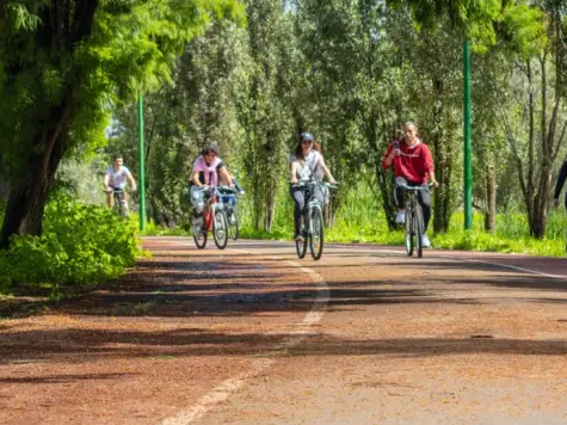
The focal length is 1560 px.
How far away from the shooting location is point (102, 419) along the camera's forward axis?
8.08 meters

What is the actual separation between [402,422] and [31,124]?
15.5m

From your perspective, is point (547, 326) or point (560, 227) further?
point (560, 227)

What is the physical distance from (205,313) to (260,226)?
42.7 metres

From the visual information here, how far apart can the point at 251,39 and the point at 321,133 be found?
728 cm

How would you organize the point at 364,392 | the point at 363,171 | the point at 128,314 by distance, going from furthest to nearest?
the point at 363,171
the point at 128,314
the point at 364,392

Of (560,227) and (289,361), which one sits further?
(560,227)

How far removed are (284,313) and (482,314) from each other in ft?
6.50

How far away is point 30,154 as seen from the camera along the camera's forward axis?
22.6 m

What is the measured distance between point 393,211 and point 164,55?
2112 cm

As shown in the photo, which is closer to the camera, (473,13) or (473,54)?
(473,13)

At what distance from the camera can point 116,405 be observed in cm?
862

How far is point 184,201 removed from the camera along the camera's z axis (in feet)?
208

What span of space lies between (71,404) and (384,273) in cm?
1175

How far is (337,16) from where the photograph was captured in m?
49.5

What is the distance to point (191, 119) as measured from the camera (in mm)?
59635

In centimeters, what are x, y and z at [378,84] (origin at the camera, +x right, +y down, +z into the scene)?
(293, -395, 4781)

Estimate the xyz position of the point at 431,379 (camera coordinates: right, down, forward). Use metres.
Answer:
(0.87, 0.99, 9.18)

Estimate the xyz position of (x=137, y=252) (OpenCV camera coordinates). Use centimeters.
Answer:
(-263, 72, 2828)

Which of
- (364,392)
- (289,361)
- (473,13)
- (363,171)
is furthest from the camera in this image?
(363,171)

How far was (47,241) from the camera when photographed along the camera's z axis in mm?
20941

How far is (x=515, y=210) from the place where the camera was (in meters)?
60.2

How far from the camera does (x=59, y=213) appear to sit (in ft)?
83.1
